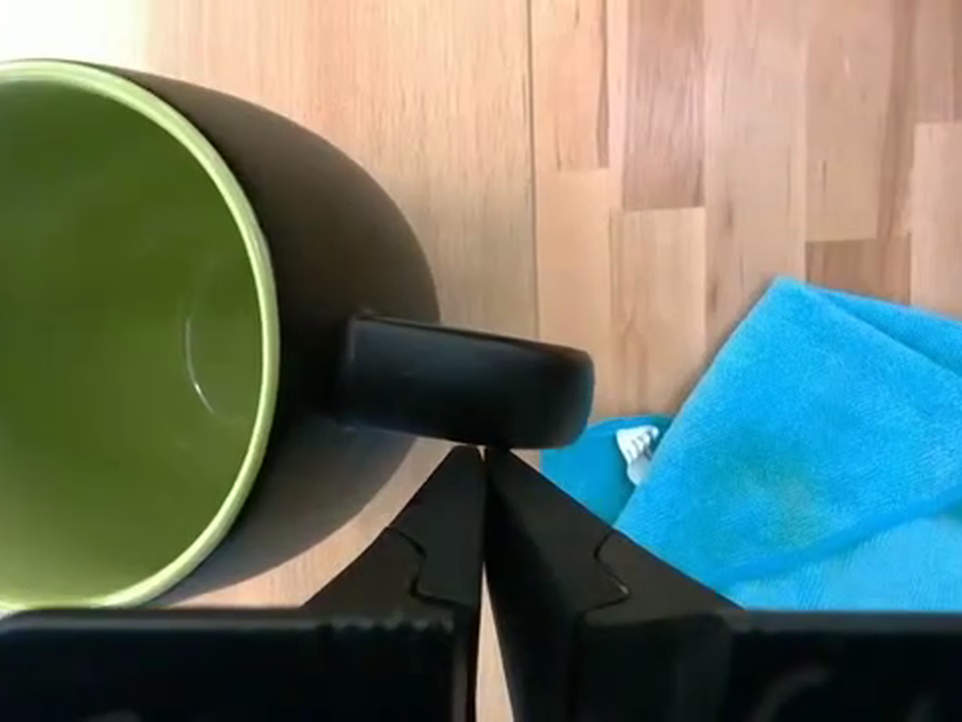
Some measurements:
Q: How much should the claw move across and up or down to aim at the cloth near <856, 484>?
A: Right 18.7 cm, down 9.8 cm.
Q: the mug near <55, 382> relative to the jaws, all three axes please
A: Left 9.1 cm, up 0.5 cm, forward 3.3 cm.
